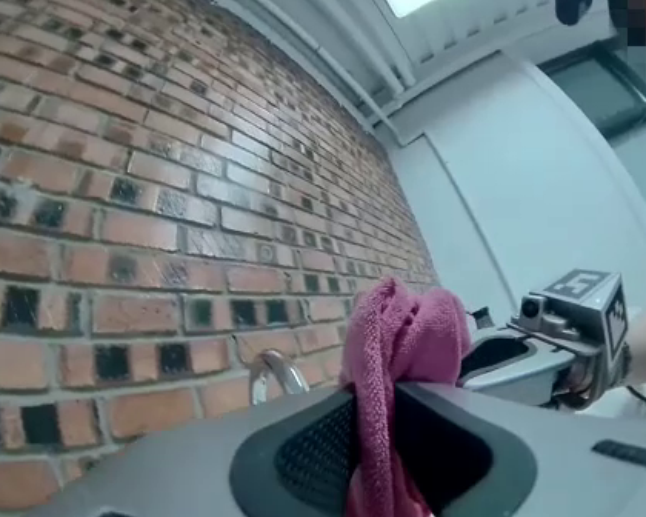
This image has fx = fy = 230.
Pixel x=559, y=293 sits 14.0 cm from the camera.
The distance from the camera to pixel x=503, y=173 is 116.6 cm.
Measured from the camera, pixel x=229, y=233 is 43.6 cm away.
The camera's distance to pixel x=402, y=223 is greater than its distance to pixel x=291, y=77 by 30.1 cm.
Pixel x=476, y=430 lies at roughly 4.8 cm from the camera.
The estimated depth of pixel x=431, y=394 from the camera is 7.7 cm.
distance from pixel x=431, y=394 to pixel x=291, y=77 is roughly 130.0 cm
